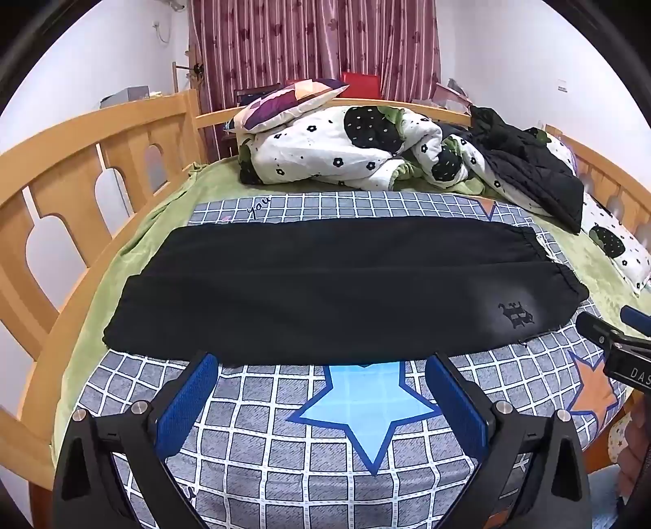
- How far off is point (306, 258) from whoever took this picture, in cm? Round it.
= 43
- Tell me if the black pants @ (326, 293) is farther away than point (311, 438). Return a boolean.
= true
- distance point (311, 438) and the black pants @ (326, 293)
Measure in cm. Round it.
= 19
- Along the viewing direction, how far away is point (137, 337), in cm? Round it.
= 31
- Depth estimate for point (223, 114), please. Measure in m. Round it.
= 0.81
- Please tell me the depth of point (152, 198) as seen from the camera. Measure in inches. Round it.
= 25
